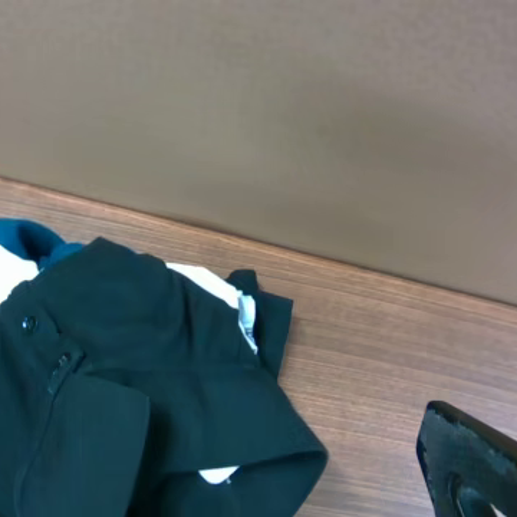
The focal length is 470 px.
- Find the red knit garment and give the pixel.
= Can't see any red knit garment.
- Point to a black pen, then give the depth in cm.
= Black pen not found.
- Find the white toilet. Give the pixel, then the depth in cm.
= White toilet not found.
